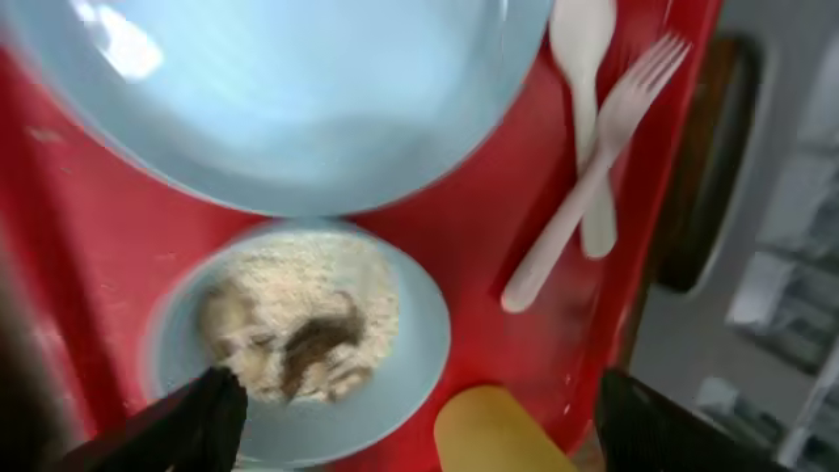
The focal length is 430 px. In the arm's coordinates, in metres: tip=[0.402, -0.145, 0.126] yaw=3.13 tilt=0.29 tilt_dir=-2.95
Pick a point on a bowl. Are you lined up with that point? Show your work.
Bowl: pixel (298, 109)
Going straight down, the gripper lands at: (348, 217)
Gap right in the image: about -0.018 m
Gap up in the image: about 0.049 m
Image right, in the arm's axes = (cos(yaw), sin(yaw)) = (cos(3.13), sin(3.13)) = (-1.000, 0.012)
Image up, in the arm's axes = (-sin(yaw), cos(yaw)) = (-0.012, -1.000)
Move = gap right * image right + gap up * image up = -0.018 * (-1.000, 0.012) + 0.049 * (-0.012, -1.000) = (0.017, -0.049) m
New position = tip + move = (0.402, -0.145) + (0.017, -0.049) = (0.419, -0.194) m
Distance to move = sqrt(0.017^2 + (-0.049)^2) = 0.052 m
Lined up (within 0.02 m)? 0.052 >= 0.02, so no
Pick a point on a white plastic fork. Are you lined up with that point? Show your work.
White plastic fork: pixel (631, 98)
Going straight down, the gripper lands at: (348, 217)
Gap right in the image: about 0.145 m
Gap up in the image: about 0.051 m
Image right, in the arm's axes = (cos(yaw), sin(yaw)) = (cos(3.13), sin(3.13)) = (-1.000, 0.012)
Image up, in the arm's axes = (-sin(yaw), cos(yaw)) = (-0.012, -1.000)
Move = gap right * image right + gap up * image up = 0.145 * (-1.000, 0.012) + 0.051 * (-0.012, -1.000) = (-0.146, -0.049) m
New position = tip + move = (0.402, -0.145) + (-0.146, -0.049) = (0.256, -0.194) m
Distance to move = sqrt((-0.146)^2 + (-0.049)^2) = 0.154 m
Lined up (within 0.02 m)? 0.154 >= 0.02, so no
